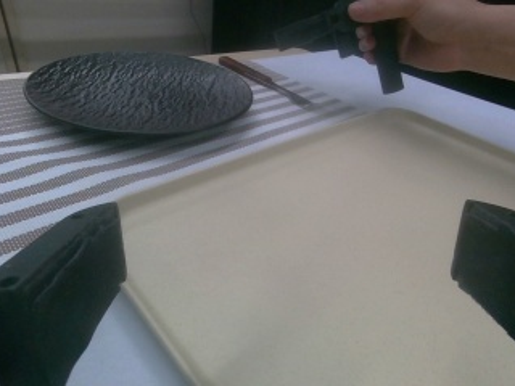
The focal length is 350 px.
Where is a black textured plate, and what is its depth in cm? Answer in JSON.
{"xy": [140, 92], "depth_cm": 36.0}
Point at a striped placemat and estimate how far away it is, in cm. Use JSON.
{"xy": [10, 169], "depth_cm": 24.2}
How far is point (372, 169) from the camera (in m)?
0.308
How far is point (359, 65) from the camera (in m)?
0.612
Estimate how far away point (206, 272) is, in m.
0.190
